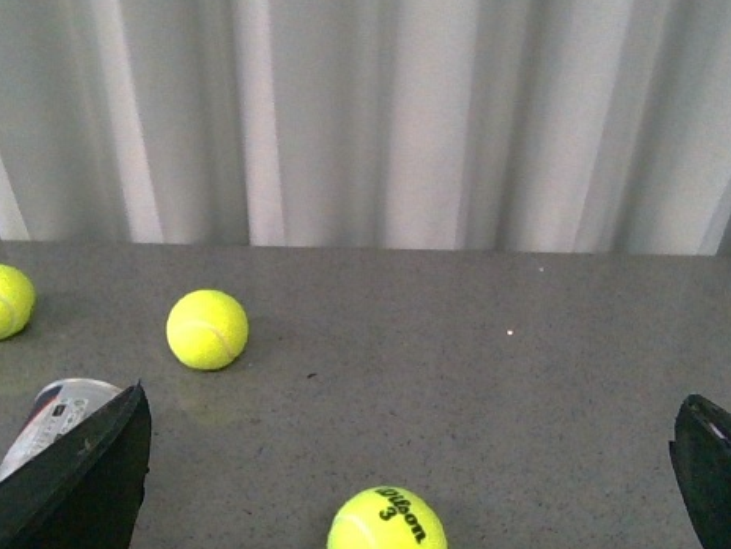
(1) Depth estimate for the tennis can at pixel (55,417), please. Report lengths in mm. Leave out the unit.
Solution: 386
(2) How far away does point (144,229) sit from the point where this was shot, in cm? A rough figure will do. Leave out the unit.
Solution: 74
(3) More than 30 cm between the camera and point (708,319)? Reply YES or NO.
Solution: YES
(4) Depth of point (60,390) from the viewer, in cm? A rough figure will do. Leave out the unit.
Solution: 41
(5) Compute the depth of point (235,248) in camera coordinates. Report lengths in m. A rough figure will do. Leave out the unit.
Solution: 0.73
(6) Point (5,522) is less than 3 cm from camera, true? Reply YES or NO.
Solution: NO
